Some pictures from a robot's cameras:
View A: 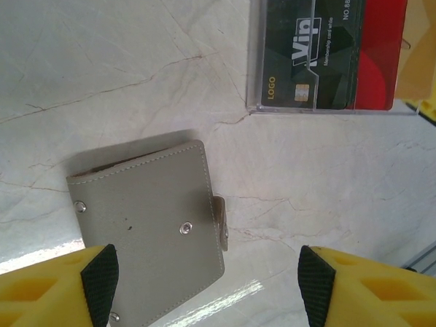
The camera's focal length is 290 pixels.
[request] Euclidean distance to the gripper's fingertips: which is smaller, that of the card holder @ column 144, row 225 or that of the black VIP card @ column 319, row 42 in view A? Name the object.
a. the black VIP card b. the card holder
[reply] b
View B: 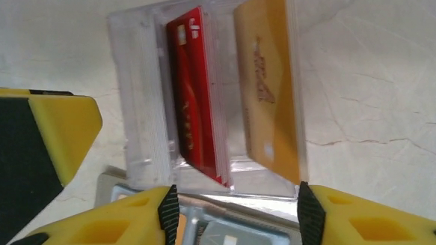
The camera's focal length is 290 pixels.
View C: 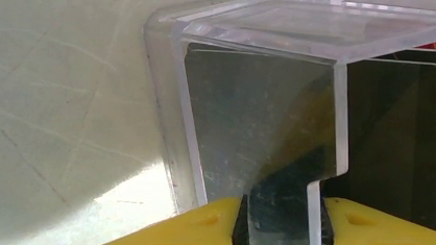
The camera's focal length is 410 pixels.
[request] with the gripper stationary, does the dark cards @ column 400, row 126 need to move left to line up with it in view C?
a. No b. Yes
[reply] b
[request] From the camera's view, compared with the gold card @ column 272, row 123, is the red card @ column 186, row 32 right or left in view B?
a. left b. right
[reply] a
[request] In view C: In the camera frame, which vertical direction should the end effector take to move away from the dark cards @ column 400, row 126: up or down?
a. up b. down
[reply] b
